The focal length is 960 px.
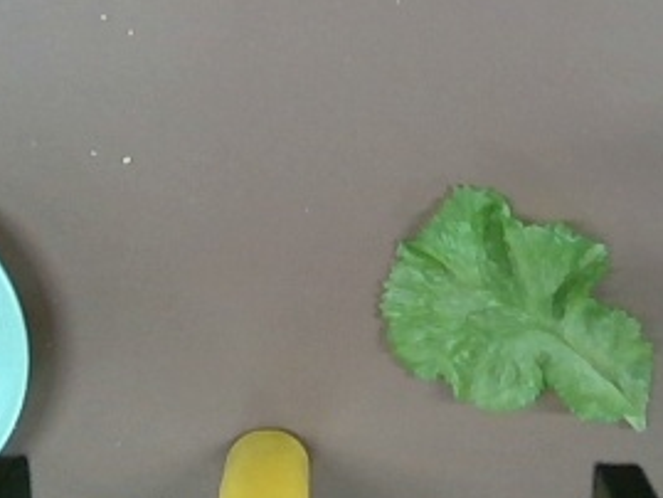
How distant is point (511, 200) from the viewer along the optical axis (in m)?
0.519

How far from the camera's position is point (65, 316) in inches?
21.61

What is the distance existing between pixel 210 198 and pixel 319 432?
149 mm

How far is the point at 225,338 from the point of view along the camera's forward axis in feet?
1.800

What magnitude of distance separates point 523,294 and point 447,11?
0.159 meters

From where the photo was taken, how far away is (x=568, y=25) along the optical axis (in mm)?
491

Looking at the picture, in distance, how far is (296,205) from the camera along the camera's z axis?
0.525 metres

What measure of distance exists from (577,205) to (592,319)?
64 mm

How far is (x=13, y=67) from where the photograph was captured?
511 mm

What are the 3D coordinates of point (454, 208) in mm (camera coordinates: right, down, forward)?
(67, -23, 515)

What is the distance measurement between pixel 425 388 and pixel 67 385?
20.3 cm

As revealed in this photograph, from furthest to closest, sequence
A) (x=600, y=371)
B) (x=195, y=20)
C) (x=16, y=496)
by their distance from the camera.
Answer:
(x=600, y=371) > (x=195, y=20) > (x=16, y=496)

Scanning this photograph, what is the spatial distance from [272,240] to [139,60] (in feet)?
0.396

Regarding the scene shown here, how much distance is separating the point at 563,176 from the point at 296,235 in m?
0.149

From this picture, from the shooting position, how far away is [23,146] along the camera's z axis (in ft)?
1.715

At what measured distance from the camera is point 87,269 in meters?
0.541

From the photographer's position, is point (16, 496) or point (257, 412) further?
point (257, 412)

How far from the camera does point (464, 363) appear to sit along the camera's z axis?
1.752 feet

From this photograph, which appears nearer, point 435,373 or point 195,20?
point 195,20

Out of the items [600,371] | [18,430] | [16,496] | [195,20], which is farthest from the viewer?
[18,430]

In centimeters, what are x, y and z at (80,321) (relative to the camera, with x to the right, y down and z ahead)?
(-14.0, 3.9, 54.9)

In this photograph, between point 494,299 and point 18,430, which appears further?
point 18,430

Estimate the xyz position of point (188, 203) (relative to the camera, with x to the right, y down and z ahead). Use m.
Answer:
(-0.078, -0.026, 0.528)
